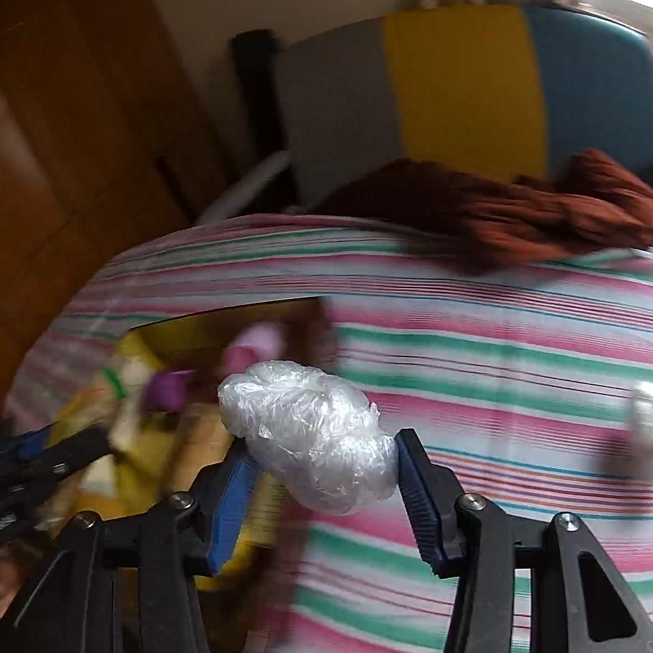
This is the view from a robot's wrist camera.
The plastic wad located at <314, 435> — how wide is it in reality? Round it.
The plastic wad located at <314, 435>: about 4 centimeters.

